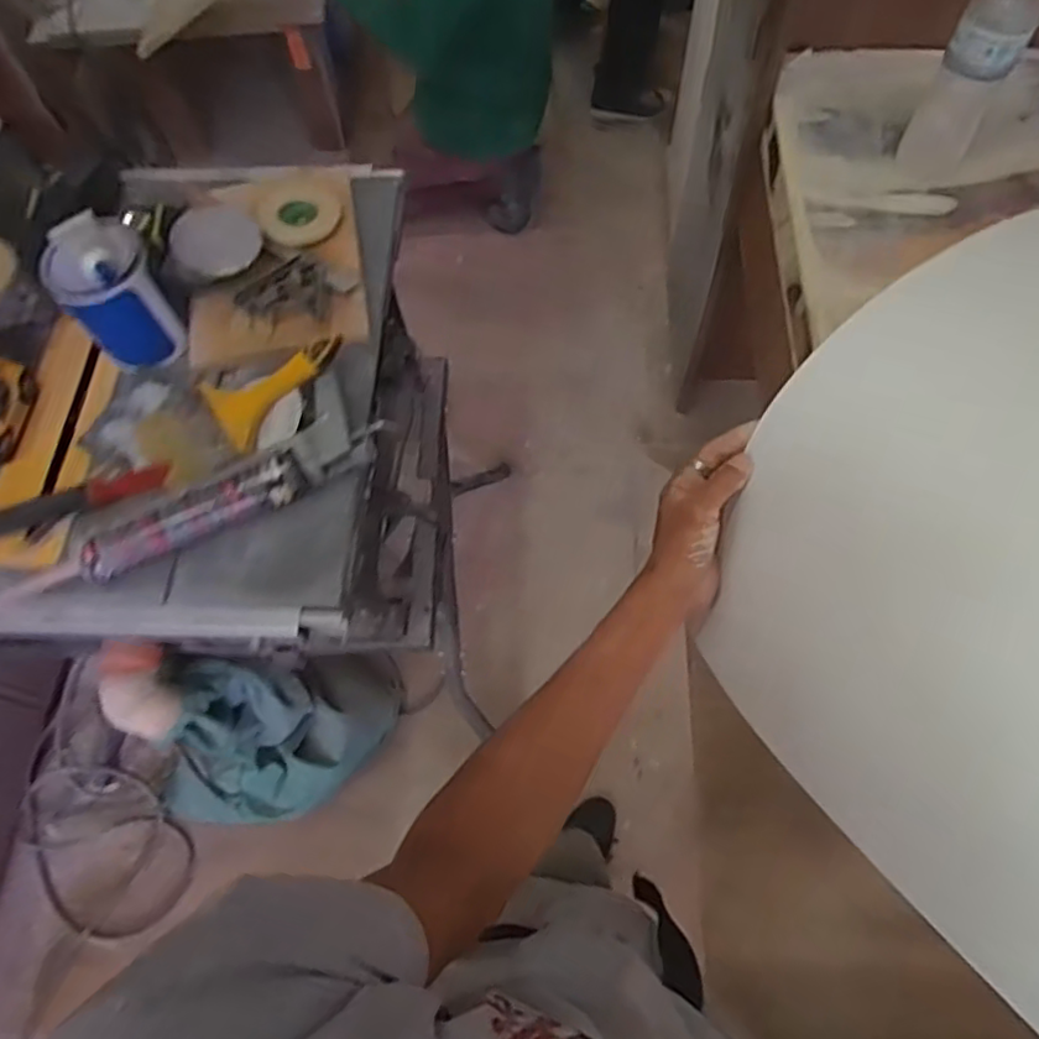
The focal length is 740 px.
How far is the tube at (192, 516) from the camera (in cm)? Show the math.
Edges: (78, 562), (300, 468)
True size ≈ 22.3 cm
Size in the image = √((300 − 78)² + (562 − 468)²) = 241 px
Depth = focal length × true size / size in the image = 740 × 22.3 / 241 = 68.5 cm
